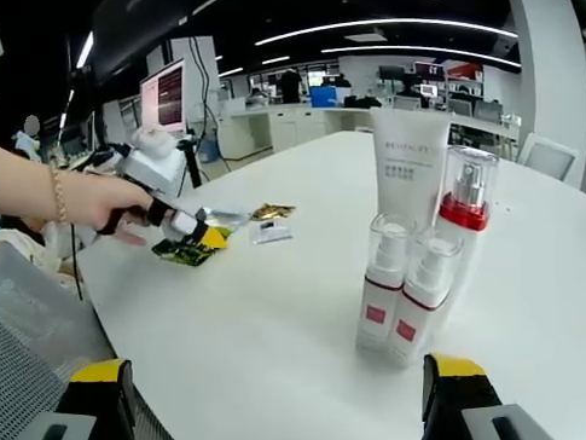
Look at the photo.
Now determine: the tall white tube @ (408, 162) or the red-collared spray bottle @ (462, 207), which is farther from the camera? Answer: the tall white tube
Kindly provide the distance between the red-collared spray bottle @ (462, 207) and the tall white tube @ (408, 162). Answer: about 5.1cm
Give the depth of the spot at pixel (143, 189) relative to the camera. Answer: about 28.2cm
